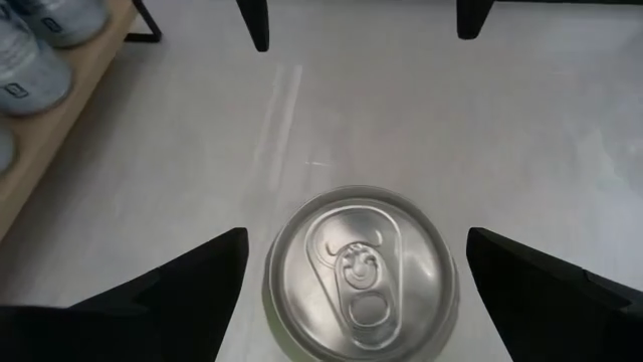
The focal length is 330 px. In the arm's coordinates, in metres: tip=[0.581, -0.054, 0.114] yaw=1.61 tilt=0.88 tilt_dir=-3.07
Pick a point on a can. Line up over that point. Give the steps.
Can: at (65, 21)
Spot straight below the gripper: (350, 301)
Offset right in the image ≈ -0.205 m
Offset up in the image ≈ 0.188 m
Image right, in the arm's axes = (cos(yaw), sin(yaw)) = (cos(1.61), sin(1.61)) = (-0.039, 0.999)
Image up, in the arm's axes = (-sin(yaw), cos(yaw)) = (-0.999, -0.039)
Move = offset right · image right + offset up · image up = -0.205 · (-0.039, 0.999) + 0.188 · (-0.999, -0.039) = (-0.180, -0.212) m
New position = tip + move = (0.581, -0.054) + (-0.180, -0.212) = (0.401, -0.266) m
Length of the move = √((-0.180)² + (-0.212)²) = 0.278 m
Already lined up (within 0.02 m)? 0.278 ≥ 0.02, so no
